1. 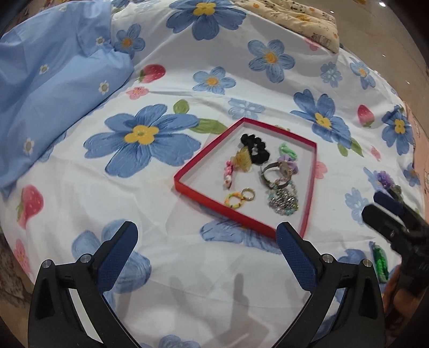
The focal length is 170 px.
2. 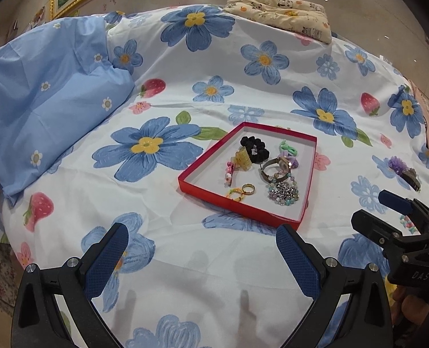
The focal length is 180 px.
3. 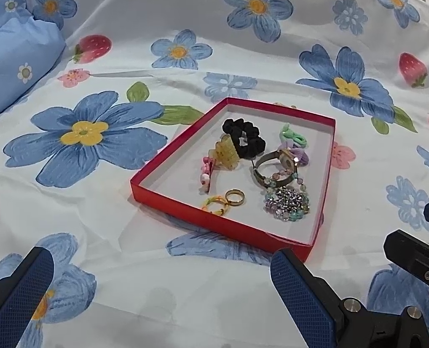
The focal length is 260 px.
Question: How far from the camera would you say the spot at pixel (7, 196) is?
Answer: 25.4 centimeters

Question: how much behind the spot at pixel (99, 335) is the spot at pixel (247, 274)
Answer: 5.4 centimeters

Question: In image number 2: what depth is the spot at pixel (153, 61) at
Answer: 57.5 centimeters

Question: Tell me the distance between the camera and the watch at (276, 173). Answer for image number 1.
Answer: 31.0 centimeters

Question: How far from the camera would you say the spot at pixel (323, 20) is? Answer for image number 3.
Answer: 56.5 centimeters

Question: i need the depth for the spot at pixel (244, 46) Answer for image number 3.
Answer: 58.8 centimeters

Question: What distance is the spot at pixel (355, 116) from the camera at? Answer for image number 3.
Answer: 48.0 centimeters

